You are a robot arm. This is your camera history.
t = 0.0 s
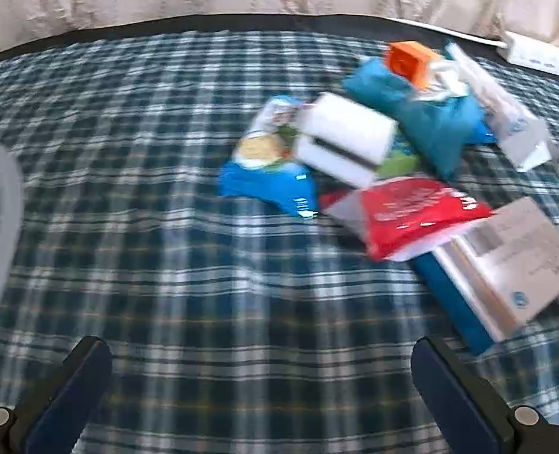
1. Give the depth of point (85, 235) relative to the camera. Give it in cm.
18.2 centimetres
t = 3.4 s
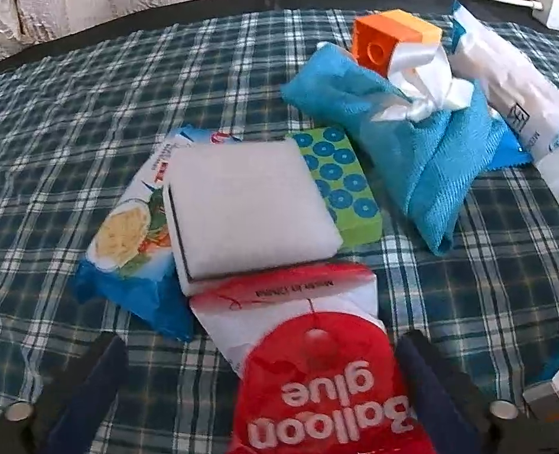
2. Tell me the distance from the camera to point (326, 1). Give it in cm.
30.6 centimetres
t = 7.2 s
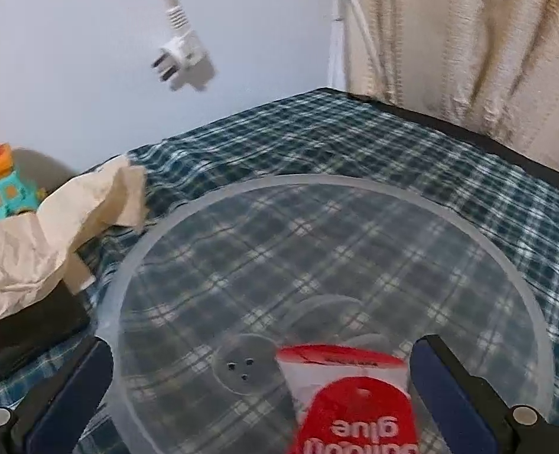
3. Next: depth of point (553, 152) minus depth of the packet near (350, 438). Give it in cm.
25.9 centimetres
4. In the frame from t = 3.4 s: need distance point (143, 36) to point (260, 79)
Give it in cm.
16.4 centimetres
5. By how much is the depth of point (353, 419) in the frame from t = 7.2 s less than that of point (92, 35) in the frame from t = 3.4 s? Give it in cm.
20.0 centimetres
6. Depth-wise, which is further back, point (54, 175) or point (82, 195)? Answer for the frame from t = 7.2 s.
point (54, 175)
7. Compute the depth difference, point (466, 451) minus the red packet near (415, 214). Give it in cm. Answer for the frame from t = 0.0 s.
-9.0 centimetres
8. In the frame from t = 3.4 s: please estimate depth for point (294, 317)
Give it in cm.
9.7 centimetres
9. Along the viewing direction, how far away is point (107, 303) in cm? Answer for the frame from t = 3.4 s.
13.9 centimetres
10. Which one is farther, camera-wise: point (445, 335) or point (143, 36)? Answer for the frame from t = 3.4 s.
point (143, 36)
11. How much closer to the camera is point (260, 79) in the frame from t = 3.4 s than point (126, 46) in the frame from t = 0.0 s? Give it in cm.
12.9 centimetres
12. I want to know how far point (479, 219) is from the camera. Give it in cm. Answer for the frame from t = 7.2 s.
28.2 centimetres
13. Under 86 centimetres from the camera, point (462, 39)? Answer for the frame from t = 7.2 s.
yes
